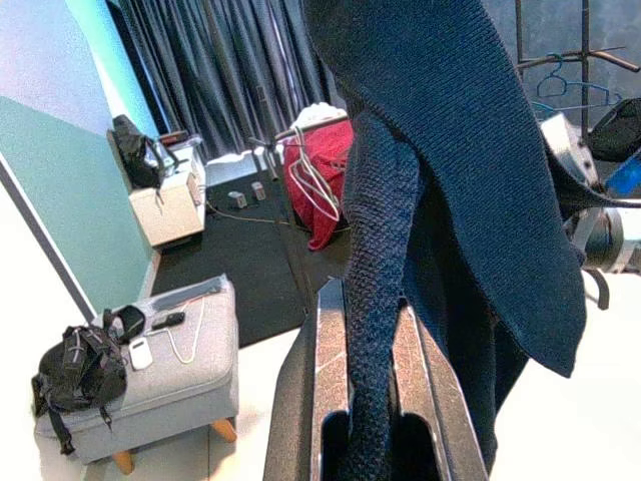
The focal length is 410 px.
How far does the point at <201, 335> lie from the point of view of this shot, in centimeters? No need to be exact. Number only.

116

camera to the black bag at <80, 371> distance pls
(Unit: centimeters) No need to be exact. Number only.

98

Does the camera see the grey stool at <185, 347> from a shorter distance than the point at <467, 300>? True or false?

false

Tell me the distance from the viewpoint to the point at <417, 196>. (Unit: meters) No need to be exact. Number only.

0.09

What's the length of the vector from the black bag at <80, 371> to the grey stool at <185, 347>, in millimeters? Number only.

254

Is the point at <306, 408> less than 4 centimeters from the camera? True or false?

false

